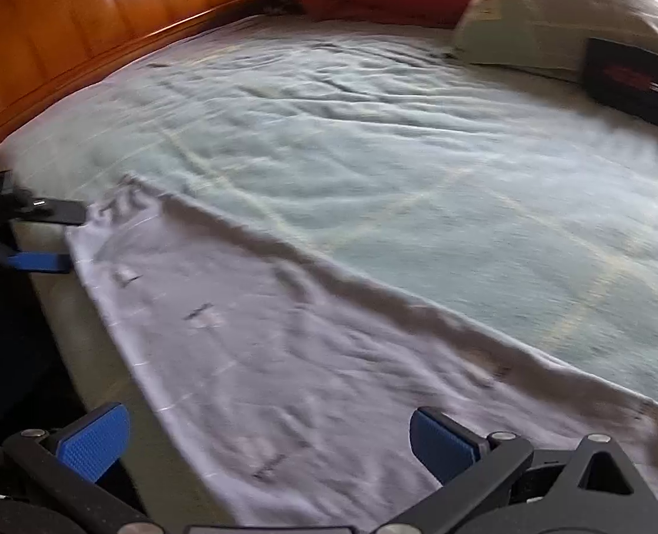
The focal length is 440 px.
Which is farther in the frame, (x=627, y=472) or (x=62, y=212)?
(x=62, y=212)

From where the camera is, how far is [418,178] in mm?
375

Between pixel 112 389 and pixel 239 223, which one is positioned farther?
pixel 239 223

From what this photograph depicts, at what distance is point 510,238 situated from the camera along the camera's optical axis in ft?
0.993

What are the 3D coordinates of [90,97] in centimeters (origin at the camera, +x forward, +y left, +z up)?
(80.2, 50.3, 38.4)

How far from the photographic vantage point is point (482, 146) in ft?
1.351

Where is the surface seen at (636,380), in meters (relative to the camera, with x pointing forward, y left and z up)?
(0.203, -0.182, -0.059)

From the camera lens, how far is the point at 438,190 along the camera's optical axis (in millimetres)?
357

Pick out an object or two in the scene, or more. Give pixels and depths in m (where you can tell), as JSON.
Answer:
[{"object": "wooden headboard", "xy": [98, 15], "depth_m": 0.883}, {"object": "pale grey garment", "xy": [345, 350], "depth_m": 0.243}, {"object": "grey pillow", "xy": [574, 3], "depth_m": 0.494}, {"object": "black pouch", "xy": [651, 86]}, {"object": "light green bedsheet", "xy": [404, 138], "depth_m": 0.434}]

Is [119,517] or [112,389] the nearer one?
[119,517]

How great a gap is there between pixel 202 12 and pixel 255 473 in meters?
1.257

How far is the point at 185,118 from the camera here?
0.552 meters

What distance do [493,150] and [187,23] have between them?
3.381 ft

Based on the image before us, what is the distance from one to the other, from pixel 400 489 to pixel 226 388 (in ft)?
0.367

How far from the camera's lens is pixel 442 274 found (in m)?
0.286

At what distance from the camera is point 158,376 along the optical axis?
247 mm

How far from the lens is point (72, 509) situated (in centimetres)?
5.4

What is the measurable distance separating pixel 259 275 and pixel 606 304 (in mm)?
238
